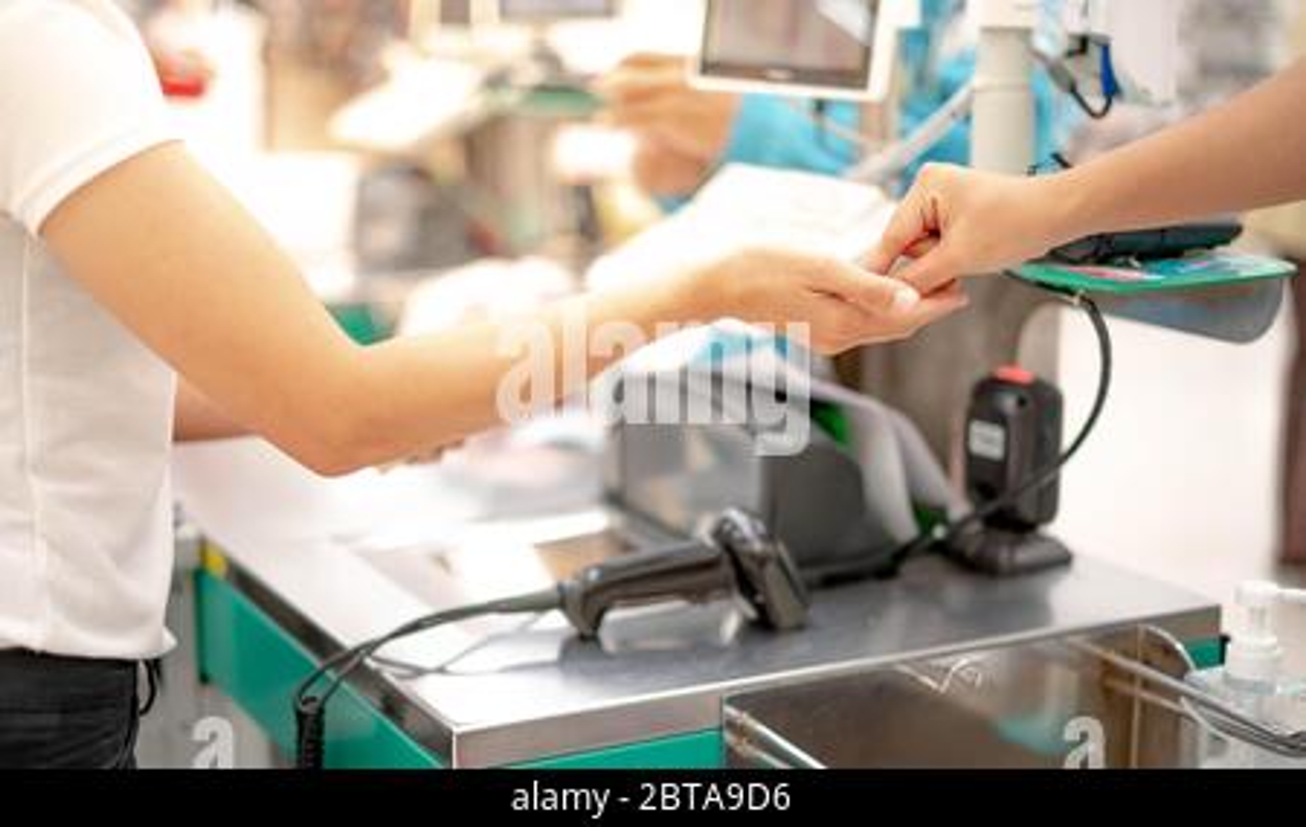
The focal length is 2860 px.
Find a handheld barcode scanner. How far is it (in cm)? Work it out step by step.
Position in the image: (697, 578)
Opposite edges: (561, 593), (796, 567)
Size in the image = sqrt((796 - 561)**2 + (593 - 567)**2) = 236 px
True size ~ 16.0 cm
Depth = focal length * true size / size in the image = 2860 * 16.0 / 236 = 193.9 cm
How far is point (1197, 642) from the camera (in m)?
1.970
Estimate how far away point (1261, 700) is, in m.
1.741
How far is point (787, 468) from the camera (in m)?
2.006
